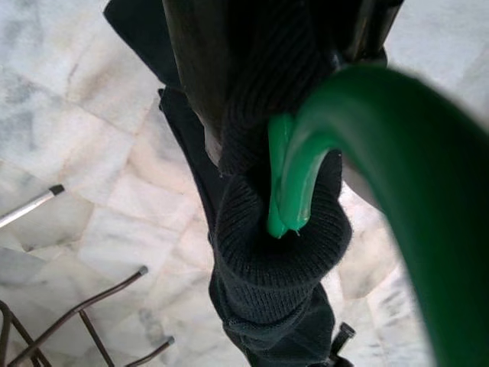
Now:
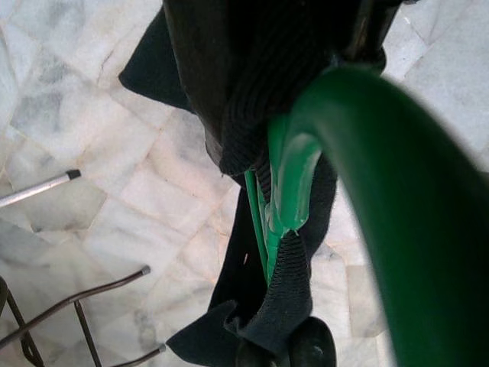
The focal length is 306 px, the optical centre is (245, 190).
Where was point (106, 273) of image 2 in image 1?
[105, 279]
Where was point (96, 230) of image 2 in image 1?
[89, 240]
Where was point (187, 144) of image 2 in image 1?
[165, 144]
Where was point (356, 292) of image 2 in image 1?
[343, 259]
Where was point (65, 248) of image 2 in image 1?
[60, 262]
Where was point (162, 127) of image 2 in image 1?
[138, 131]
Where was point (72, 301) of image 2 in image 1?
[77, 311]
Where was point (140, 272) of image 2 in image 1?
[138, 273]
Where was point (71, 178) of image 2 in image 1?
[55, 194]
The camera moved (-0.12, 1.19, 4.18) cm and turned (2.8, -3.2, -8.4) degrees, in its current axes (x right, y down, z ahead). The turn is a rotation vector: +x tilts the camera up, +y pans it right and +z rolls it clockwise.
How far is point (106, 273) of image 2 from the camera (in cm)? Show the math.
Same point in image 1: (105, 279)
Lens distortion: small
With the camera's turn undone = (105, 279) rotated by (-2.8, 3.2, 8.4) degrees = (111, 273)
Disparity in x = 111 − 106 = 5 px, too small to triangulate
Estimated depth ≈ 106.9 cm
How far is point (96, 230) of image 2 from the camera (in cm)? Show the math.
Same point in image 1: (89, 240)
Lens distortion: small
With the camera's turn undone = (89, 240) rotated by (-2.8, 3.2, 8.4) degrees = (102, 232)
Disparity in x = 102 − 96 = 6 px, too small to triangulate
Estimated depth ≈ 98.6 cm
